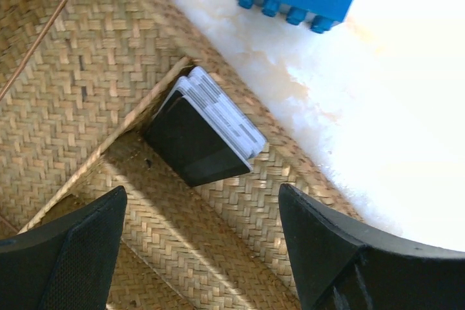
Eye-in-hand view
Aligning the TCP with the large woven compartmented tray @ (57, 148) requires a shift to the left.
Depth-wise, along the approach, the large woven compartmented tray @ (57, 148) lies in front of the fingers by 0.077 m.
